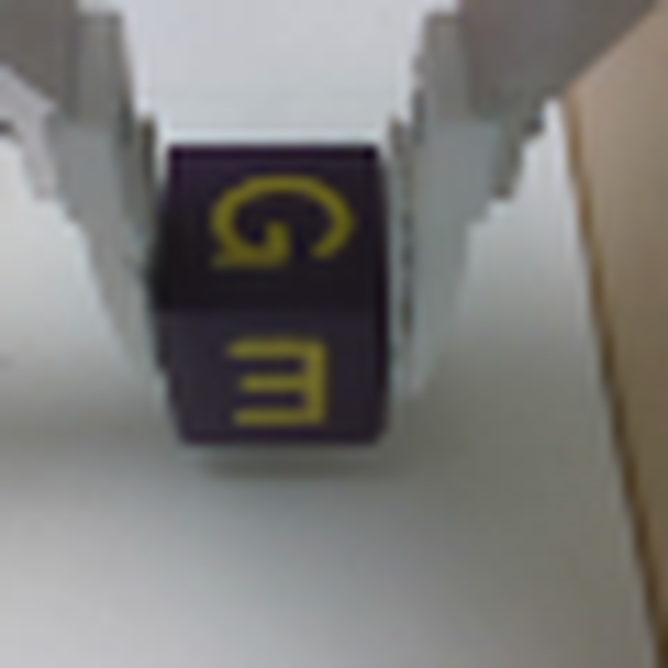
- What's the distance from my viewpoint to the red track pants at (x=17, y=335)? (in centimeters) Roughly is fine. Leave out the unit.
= Not in frame
